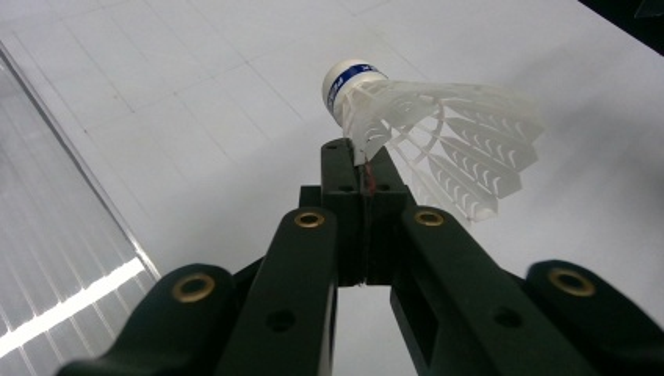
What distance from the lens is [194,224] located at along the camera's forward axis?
0.20 metres

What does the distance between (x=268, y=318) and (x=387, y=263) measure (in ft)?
0.14

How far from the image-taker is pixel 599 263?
0.785 feet

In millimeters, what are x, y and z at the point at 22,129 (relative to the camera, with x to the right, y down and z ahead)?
(-185, -36, 202)

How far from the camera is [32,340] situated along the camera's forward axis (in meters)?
0.16

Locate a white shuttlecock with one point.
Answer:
[423, 130]

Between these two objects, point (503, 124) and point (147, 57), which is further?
point (147, 57)

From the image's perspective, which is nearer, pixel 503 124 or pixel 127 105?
pixel 503 124

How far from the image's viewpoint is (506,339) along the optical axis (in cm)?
4.7

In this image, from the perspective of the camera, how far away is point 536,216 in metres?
0.25

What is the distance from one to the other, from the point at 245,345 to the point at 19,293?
0.602 feet

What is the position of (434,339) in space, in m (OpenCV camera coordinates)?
(0.020, 0.030, 0.067)

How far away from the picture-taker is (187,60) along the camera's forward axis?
0.826 ft

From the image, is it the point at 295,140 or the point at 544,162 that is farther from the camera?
the point at 544,162

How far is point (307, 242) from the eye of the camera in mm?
70

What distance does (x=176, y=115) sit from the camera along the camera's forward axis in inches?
8.95

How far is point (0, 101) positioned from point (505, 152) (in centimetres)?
27.9

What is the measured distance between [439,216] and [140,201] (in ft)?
0.59
